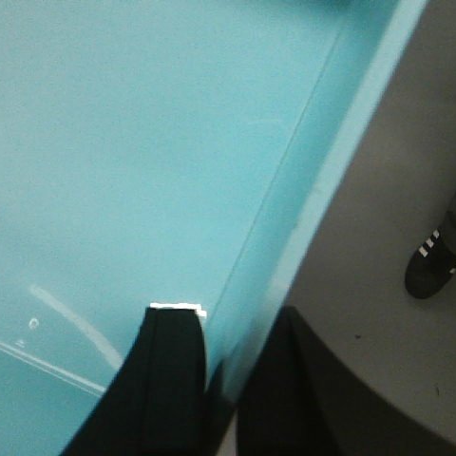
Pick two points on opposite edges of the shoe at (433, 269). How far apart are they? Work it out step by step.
Real size ≈ 10.2 cm
Opposite edges: (415, 253), (446, 281)
Size in pixels = sqrt((446 - 415)^2 + (281 - 253)^2) = 42 px
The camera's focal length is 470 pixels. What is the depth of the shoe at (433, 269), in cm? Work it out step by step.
Distance from the camera = focal length * real size / size in pixels = 470 * 10.2 / 42 = 114.1 cm
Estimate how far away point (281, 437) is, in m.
0.077
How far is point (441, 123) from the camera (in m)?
1.268
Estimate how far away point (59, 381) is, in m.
0.198
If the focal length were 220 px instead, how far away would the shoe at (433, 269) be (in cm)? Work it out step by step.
Distance from the camera = focal length * real size / size in pixels = 220 * 10.2 / 42 = 53.4 cm
